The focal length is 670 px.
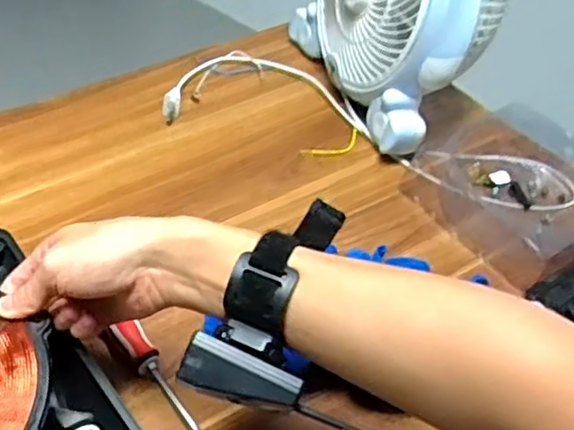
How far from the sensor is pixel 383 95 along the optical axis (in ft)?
2.42

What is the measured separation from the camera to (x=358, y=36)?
2.479 feet

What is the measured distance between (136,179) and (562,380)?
452 millimetres

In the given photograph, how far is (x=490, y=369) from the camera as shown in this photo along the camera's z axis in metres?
0.33

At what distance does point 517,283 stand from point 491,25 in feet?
0.90

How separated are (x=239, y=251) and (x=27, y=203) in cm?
31.4

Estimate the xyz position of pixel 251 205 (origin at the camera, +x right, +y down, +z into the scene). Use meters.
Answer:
(-0.037, -0.008, 0.657)

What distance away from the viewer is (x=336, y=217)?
0.40 meters

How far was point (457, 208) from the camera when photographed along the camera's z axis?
2.315ft

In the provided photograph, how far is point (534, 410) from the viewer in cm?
32.1

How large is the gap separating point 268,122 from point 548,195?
1.010ft

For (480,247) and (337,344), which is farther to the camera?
(480,247)

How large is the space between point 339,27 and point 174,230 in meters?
0.48

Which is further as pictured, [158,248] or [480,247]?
[480,247]

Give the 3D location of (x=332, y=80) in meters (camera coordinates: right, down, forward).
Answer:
(0.050, -0.157, 0.826)

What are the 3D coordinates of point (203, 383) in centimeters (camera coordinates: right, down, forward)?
(-4.8, 9.6, 37.1)

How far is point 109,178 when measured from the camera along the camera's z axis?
656mm

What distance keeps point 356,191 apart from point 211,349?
35.5 centimetres

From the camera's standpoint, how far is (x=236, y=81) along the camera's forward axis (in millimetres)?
814

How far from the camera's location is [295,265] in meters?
0.37
